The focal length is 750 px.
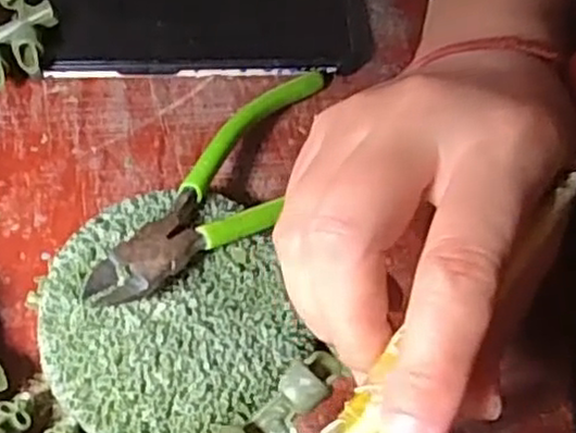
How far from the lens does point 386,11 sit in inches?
15.51

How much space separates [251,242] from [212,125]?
77mm

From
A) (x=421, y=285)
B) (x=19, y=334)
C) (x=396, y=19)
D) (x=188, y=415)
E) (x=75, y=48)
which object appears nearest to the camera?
(x=421, y=285)

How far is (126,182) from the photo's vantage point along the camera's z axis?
328mm

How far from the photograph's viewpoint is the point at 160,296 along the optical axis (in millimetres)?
279

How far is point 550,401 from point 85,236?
192mm

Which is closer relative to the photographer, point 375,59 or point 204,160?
point 204,160

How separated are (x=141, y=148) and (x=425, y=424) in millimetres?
199

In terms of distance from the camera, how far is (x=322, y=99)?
0.362 metres

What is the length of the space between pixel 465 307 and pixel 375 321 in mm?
29

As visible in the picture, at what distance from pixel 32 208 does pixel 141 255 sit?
0.078m

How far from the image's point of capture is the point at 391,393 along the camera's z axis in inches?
7.49

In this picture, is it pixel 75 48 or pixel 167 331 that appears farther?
pixel 75 48

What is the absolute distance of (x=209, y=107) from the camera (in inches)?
13.96

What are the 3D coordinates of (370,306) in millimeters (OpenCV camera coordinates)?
(21, 23, 202)

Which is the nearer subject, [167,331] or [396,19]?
[167,331]

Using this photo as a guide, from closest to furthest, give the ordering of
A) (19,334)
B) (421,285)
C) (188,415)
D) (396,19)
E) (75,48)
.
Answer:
(421,285), (188,415), (19,334), (75,48), (396,19)

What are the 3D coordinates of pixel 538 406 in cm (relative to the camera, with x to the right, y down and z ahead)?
(9.5, 7.3, 31.0)

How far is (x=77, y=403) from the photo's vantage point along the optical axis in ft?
0.868

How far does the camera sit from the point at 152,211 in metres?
0.299

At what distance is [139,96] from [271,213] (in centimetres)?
10.1

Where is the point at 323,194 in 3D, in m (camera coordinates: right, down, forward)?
(0.009, -0.006, 0.206)

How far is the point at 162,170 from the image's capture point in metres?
0.334
